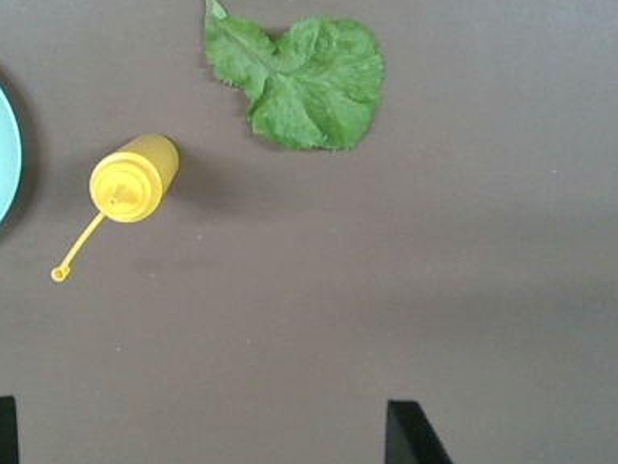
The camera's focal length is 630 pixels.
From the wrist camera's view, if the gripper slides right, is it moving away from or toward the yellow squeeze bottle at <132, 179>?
Away from.
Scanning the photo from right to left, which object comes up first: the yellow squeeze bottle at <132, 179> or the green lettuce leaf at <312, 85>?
The green lettuce leaf.
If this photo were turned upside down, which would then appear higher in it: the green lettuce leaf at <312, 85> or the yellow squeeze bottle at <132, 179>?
The yellow squeeze bottle.
